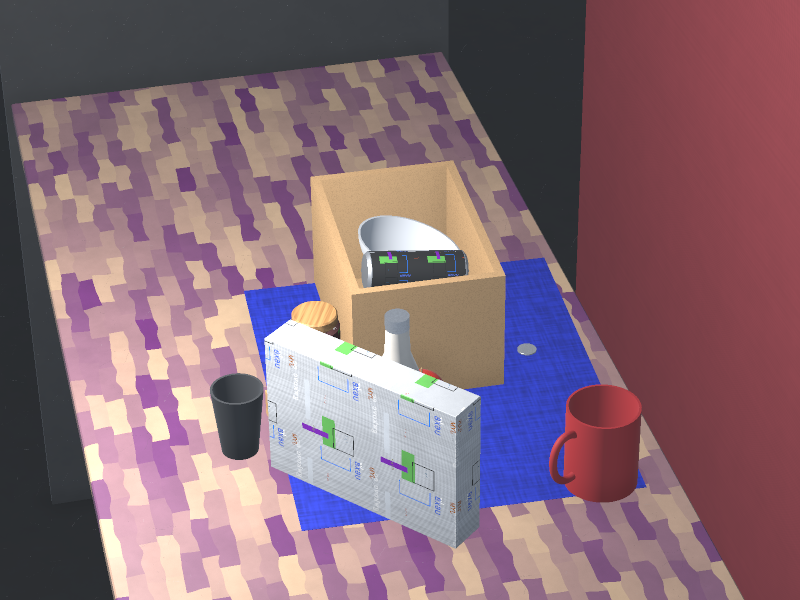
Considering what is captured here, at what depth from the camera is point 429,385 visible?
273.6 centimetres

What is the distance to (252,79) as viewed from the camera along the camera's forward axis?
3.786m

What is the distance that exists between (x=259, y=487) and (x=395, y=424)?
238 millimetres

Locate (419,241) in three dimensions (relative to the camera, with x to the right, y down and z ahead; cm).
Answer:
(2.7, -8.0, 320.5)

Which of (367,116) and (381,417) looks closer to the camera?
(381,417)

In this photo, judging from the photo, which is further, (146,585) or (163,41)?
(163,41)

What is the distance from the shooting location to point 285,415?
9.401 feet

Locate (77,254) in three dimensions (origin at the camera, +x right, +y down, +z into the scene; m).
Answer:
(-0.463, -0.065, 3.350)

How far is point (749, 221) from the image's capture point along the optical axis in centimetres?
326.5

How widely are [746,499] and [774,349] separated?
0.306 metres

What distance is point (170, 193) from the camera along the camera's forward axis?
3489 millimetres

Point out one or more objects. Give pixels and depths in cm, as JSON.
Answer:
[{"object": "mug", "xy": [599, 444], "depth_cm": 281.4}, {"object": "can", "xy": [411, 266], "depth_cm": 302.5}]

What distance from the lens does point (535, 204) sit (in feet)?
16.453

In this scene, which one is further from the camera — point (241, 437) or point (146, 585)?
point (241, 437)

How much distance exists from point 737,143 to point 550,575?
807 millimetres

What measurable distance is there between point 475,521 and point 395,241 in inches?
20.86

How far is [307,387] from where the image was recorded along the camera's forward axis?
281.6 centimetres

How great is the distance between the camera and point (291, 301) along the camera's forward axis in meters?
3.242
